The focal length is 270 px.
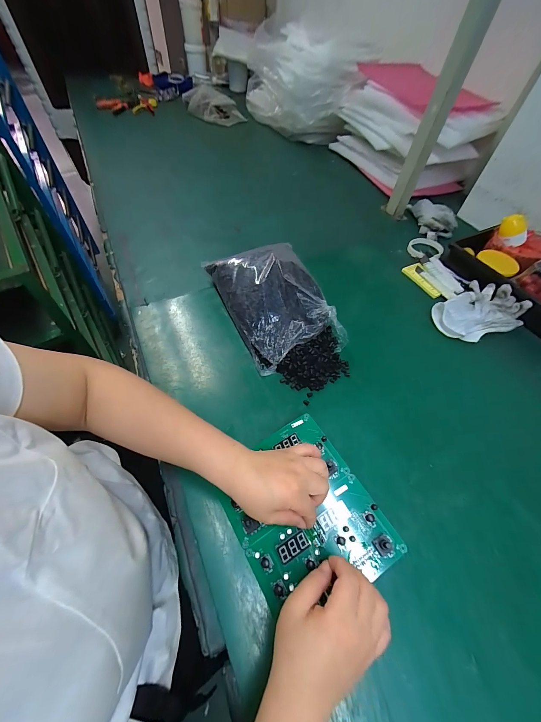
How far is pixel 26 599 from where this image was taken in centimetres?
16.5

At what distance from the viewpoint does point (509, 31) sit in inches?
26.39

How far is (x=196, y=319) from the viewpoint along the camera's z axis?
0.56 m

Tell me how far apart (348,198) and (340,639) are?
3.038 feet

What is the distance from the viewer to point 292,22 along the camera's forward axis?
1.09 meters

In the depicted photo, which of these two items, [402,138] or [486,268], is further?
[402,138]

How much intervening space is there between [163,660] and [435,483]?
41.7 centimetres

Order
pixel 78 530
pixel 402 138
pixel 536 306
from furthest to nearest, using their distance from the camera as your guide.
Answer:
pixel 402 138, pixel 536 306, pixel 78 530

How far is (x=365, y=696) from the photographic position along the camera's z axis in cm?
27.6

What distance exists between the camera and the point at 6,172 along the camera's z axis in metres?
0.72

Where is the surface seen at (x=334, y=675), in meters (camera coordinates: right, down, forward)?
(0.051, 0.250, 0.218)

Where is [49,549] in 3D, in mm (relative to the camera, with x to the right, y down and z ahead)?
(-150, 128, 186)

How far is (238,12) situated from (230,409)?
2286 mm

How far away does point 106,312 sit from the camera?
126.4 centimetres

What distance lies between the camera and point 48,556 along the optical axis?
0.18 metres

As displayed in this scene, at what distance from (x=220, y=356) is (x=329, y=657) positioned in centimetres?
40.6

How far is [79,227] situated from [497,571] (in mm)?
1993

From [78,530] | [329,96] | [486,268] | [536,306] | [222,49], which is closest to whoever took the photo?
[78,530]

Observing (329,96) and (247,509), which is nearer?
(247,509)

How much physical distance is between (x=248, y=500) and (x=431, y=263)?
69.6cm

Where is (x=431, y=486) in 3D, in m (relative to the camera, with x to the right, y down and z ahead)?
(0.231, 0.181, 0.394)

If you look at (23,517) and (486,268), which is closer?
(23,517)

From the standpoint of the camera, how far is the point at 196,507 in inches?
14.30
